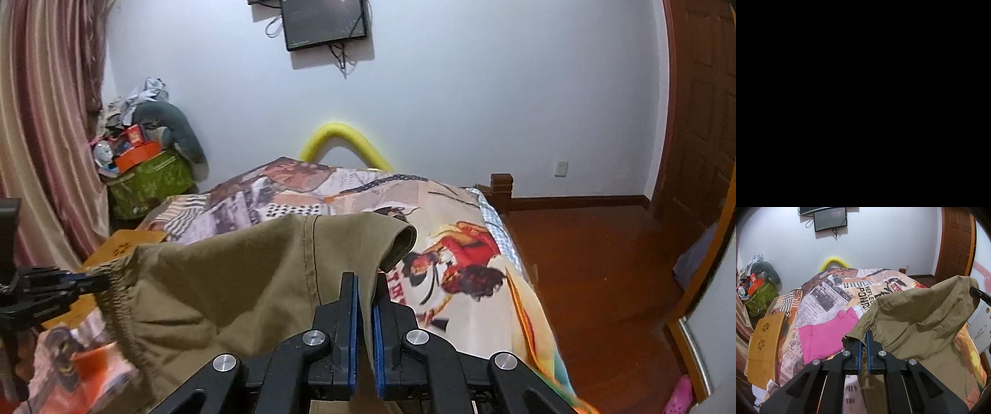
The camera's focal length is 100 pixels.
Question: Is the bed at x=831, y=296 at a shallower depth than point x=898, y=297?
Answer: No

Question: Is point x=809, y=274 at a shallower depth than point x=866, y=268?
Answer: Yes

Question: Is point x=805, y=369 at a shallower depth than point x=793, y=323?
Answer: Yes

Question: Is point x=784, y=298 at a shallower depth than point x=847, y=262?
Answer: Yes

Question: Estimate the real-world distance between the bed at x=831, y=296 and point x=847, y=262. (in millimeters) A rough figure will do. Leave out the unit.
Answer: 960

